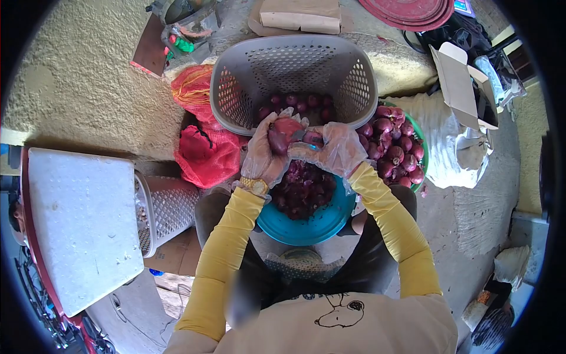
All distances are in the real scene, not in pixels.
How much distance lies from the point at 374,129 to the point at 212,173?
636 millimetres

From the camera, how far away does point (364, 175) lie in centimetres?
30.3

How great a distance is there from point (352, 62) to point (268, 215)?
631mm

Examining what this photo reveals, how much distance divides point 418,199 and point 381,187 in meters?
0.750

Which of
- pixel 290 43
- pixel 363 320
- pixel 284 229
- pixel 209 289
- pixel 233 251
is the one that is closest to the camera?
pixel 363 320

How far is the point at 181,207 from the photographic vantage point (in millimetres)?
656

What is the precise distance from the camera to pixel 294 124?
1.016ft

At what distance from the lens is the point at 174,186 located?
2.137 ft

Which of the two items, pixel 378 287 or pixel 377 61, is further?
pixel 377 61

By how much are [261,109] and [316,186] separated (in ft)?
1.391

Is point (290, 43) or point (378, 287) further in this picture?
point (290, 43)

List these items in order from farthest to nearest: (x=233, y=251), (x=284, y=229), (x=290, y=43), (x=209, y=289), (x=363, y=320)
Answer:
(x=284, y=229) → (x=290, y=43) → (x=233, y=251) → (x=209, y=289) → (x=363, y=320)

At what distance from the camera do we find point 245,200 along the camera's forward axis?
0.994ft

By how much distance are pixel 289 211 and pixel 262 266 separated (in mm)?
424

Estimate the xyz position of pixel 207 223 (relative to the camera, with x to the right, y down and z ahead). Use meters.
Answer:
(-0.138, 0.091, 0.339)

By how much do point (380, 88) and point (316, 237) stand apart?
2.422ft

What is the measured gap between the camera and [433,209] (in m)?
0.745

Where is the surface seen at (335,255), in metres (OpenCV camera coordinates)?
(0.281, 0.369, 0.780)

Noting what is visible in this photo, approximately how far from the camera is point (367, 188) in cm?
29.5

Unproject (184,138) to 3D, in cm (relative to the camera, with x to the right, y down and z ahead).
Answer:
(-40.0, -17.2, 71.6)

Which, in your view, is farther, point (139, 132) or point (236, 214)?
point (139, 132)

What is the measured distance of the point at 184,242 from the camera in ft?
2.582

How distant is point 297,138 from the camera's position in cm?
30.3
